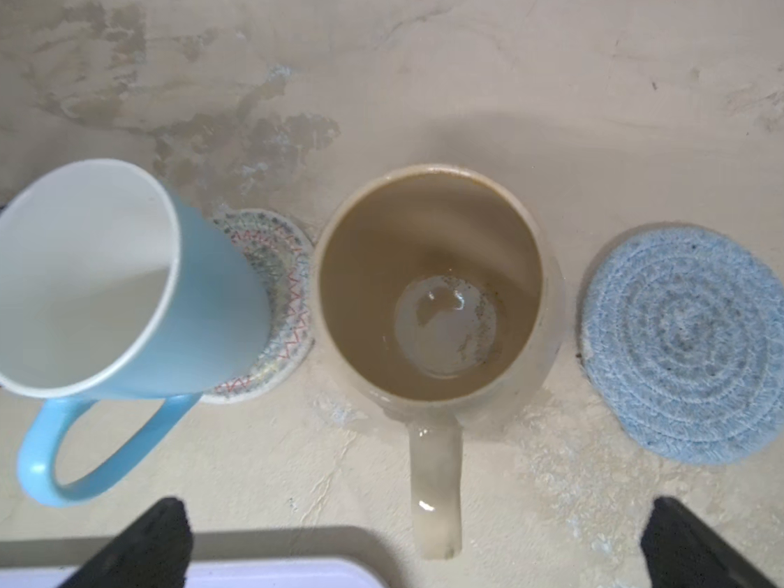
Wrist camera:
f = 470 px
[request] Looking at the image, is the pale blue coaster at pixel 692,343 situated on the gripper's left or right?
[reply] Confirmed: right.
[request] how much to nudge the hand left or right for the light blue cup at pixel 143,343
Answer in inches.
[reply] Probably 3.5 inches left.
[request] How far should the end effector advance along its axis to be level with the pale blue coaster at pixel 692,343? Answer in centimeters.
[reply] About 12.8 centimeters.
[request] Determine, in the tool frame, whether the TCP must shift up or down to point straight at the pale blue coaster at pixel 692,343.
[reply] You'd move down.
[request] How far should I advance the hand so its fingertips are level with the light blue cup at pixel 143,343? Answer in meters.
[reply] Still 0.070 meters.
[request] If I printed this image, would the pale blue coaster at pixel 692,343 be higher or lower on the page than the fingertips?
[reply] In the image, the pale blue coaster at pixel 692,343 appears higher than the fingertips.
